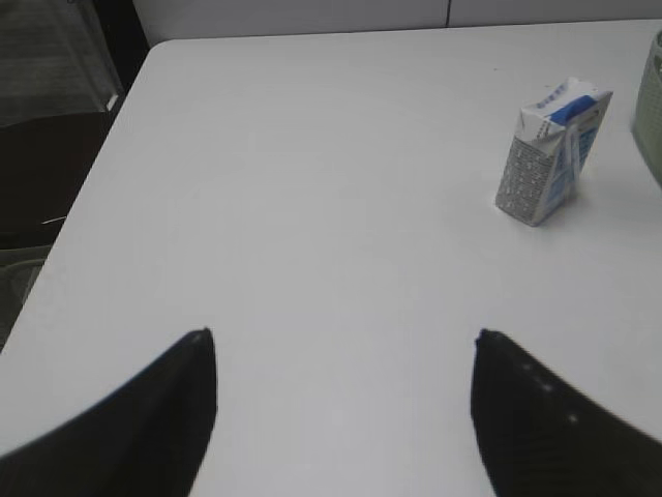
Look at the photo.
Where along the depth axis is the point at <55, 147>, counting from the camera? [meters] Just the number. 0.87
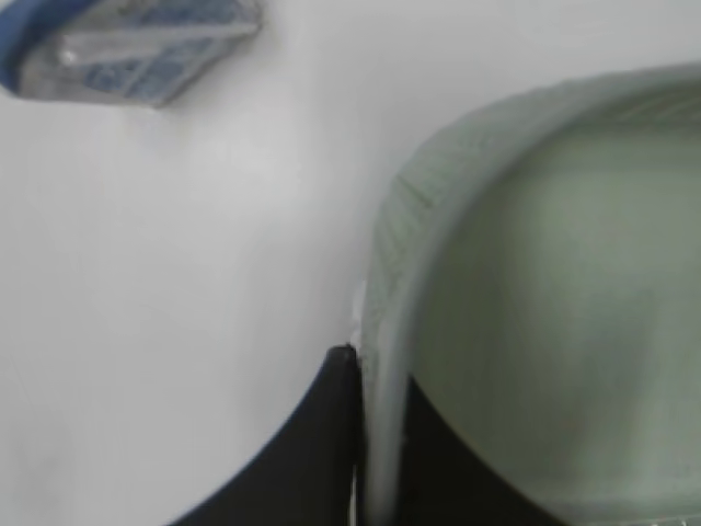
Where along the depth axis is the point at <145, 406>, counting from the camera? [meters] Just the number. 0.25
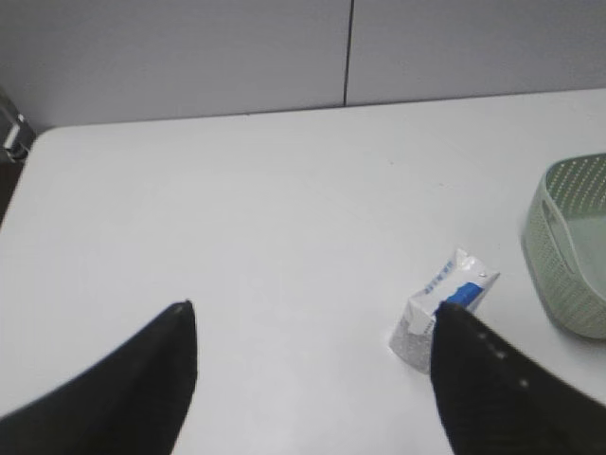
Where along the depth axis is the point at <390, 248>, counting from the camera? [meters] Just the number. 0.48
